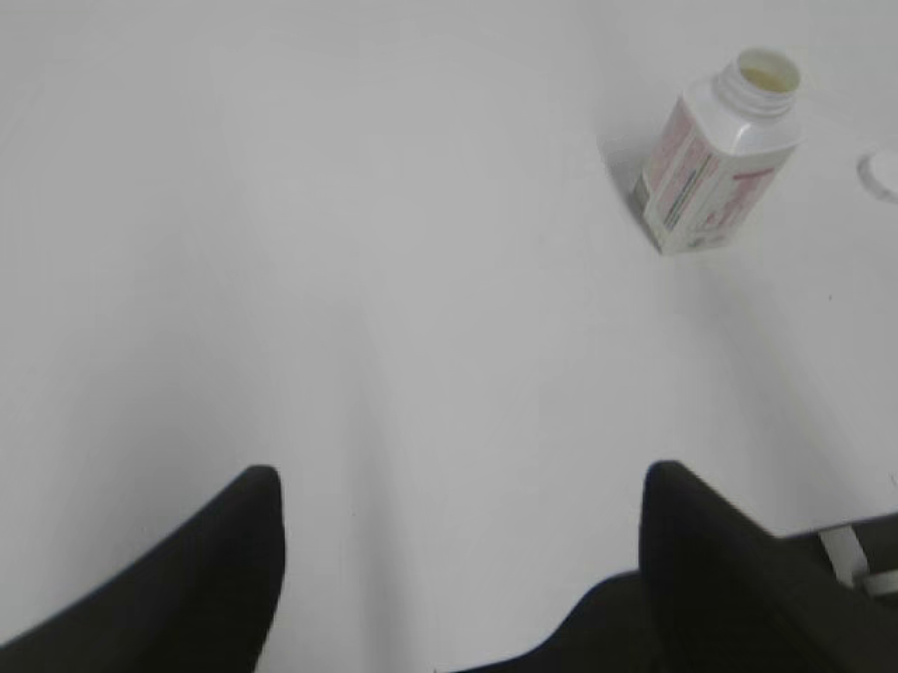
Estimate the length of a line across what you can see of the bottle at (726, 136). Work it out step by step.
True size ≈ 11.6 cm
Edge pixels: (655, 239), (783, 55)
Apparent size = √((783 - 655)² + (239 - 55)²) = 224 px
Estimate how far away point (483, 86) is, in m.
0.47
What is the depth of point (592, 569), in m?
0.31
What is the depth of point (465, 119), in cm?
45.3
